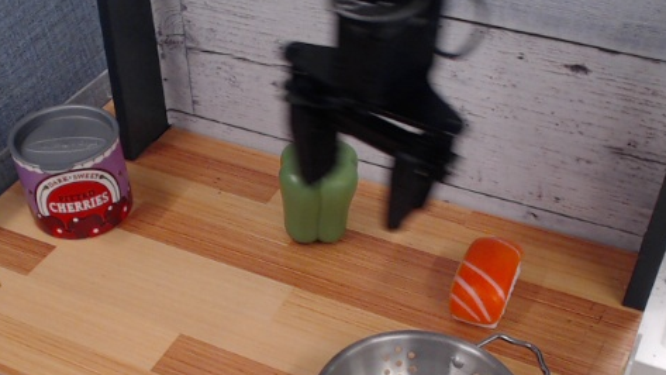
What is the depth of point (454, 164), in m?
0.393
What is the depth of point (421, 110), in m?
0.386
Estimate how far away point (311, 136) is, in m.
0.431
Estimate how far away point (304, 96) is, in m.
0.417
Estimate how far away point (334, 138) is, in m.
0.450
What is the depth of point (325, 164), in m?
0.457
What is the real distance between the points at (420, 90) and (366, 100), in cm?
2.7
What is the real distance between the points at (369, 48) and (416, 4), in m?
0.026
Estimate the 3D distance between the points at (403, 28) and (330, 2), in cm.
3.4
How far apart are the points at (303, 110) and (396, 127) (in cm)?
4.6
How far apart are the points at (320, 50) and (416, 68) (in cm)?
5.1
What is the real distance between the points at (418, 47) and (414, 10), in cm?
3.2
